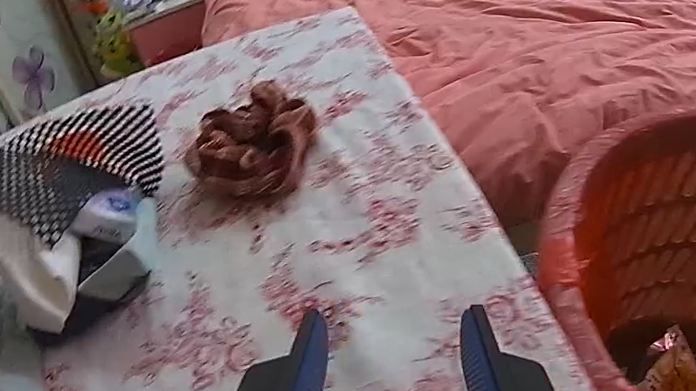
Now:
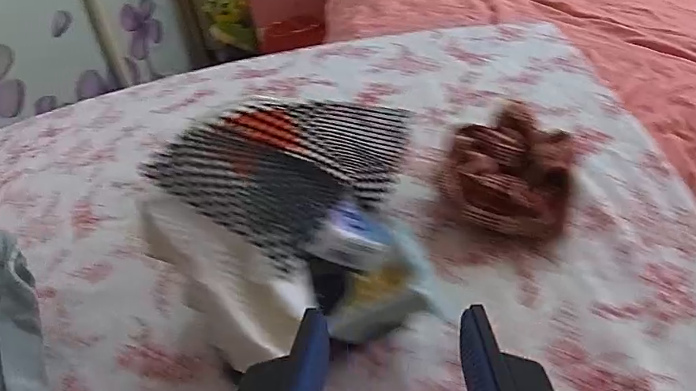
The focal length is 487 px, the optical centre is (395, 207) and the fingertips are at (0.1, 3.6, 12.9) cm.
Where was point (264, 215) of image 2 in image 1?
[46, 207]
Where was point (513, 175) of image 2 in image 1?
[250, 144]
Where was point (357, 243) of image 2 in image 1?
[116, 220]
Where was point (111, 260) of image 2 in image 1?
out of view
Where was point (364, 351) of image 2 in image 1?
[129, 307]
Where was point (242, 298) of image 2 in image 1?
[26, 269]
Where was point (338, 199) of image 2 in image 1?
[105, 187]
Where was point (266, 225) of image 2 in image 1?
[47, 215]
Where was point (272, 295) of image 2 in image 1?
[41, 263]
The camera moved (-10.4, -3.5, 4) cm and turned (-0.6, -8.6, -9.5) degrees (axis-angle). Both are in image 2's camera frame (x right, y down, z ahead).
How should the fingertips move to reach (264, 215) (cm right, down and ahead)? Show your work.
Same point in image 1: (46, 207)
Lens distortion: too large to triangulate
Depth ≈ 20.1 cm
Right of the camera = (x − centre x) × depth / focal length = (264 − 395) × 20.1 / 487 = -5.4 cm
Down from the camera = (y − centre y) × depth / focal length = (215 − 207) × 20.1 / 487 = 0.3 cm
From the fingertips = (right, down, depth) − fingertips = (-5.4, 0.3, 20.1) − (0.1, 3.6, 12.9) = (-5.5, -3.3, 7.2) cm
Would closing now pinch that exact spot? no
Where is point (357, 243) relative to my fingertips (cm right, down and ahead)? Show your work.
Same point in image 1: (116, 220)
Lens distortion: too large to triangulate
Depth ≈ 23.1 cm
Right of the camera = (x − centre x) × depth / focal length = (357 − 395) × 23.1 / 487 = -1.8 cm
Down from the camera = (y − centre y) × depth / focal length = (243 − 207) × 23.1 / 487 = 1.7 cm
From the fingertips = (right, down, depth) − fingertips = (-1.8, 1.7, 23.1) − (0.1, 3.6, 12.9) = (-1.9, -1.9, 10.2) cm
Would closing now pinch that exact spot? no
